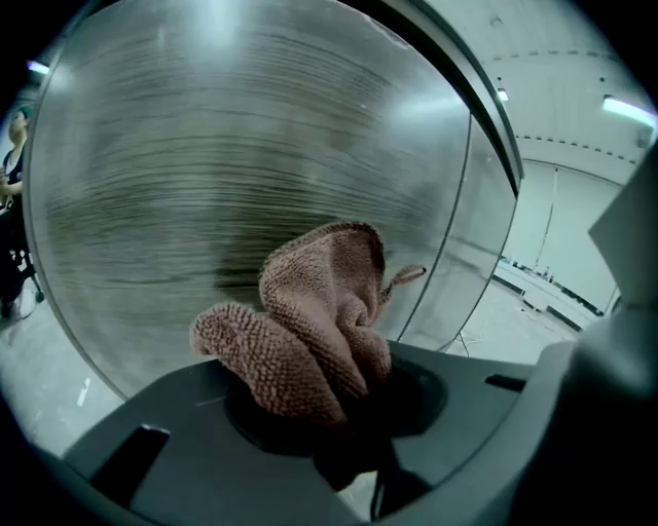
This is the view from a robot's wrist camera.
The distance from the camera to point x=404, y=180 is 9.6 cm.
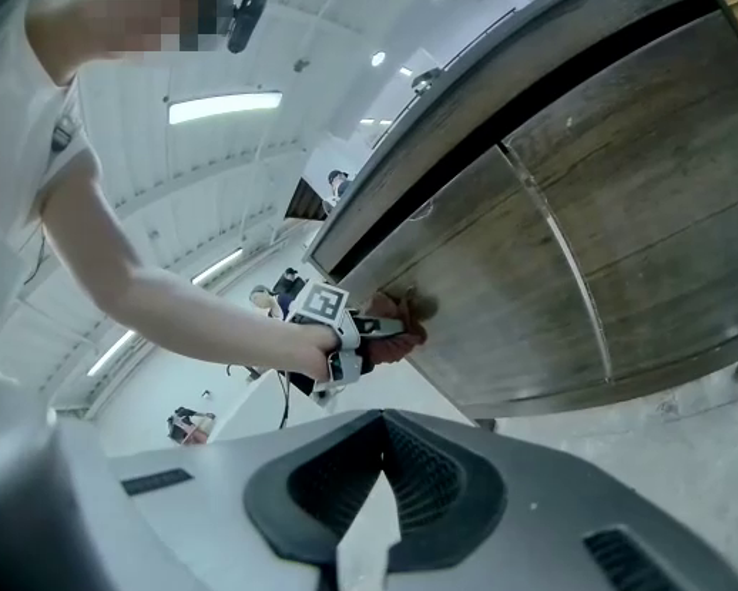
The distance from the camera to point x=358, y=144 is 346.8 cm.
